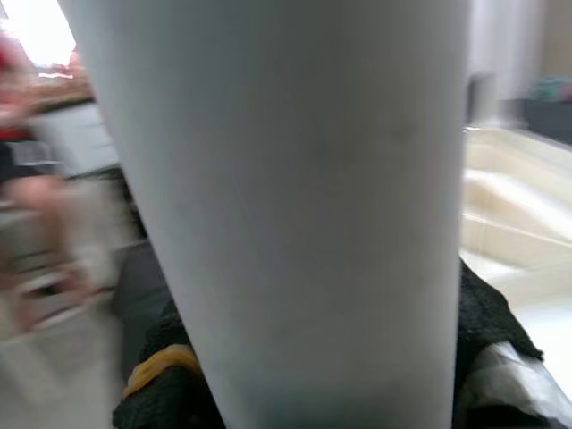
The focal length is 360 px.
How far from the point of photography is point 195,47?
44mm

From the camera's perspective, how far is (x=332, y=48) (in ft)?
0.14

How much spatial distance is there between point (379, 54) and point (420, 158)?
16mm

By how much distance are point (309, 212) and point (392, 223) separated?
1.3 cm

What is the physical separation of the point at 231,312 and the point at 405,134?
0.128 feet

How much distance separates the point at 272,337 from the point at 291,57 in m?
0.04

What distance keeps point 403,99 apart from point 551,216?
344 millimetres

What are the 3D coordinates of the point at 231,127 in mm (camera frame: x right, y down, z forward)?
(-7, -11, 47)

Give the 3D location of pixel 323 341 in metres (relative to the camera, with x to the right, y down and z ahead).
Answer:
(0.007, 0.022, 0.060)

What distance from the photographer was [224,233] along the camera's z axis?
0.178ft

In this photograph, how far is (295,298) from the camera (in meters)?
0.06

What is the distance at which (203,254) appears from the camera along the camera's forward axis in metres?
0.06

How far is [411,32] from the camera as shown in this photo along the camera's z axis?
4.5 cm

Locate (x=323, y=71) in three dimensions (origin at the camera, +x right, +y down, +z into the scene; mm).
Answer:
(5, -17, 44)

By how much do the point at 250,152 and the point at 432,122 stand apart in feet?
0.09

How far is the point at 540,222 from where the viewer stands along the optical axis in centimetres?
31.5

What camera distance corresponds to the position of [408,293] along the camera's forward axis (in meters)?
0.06

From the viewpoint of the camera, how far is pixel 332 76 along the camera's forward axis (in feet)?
0.15
